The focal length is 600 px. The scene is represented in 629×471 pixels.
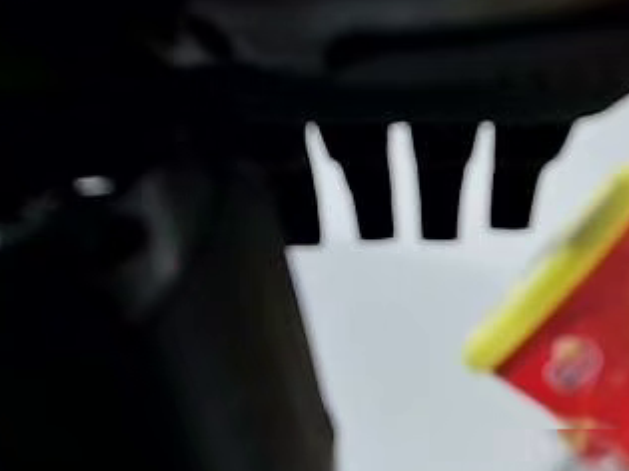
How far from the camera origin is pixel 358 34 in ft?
0.217

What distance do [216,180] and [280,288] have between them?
1.5cm

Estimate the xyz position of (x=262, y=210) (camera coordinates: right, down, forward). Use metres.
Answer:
(-0.006, -0.003, 0.070)

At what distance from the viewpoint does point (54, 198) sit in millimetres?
64

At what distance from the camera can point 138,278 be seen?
0.065 metres

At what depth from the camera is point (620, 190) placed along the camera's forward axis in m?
0.133

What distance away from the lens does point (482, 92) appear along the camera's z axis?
0.235 ft

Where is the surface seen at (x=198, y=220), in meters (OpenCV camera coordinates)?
(-0.012, -0.001, 0.067)

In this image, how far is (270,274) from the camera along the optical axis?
7.1cm

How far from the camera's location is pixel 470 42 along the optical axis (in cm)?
6.7

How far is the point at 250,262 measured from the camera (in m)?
0.070

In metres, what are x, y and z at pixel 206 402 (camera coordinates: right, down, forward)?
(-0.012, 0.019, 0.070)

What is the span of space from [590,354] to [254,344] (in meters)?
0.092

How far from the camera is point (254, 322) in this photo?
7.1 centimetres

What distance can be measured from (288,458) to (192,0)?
0.177 ft
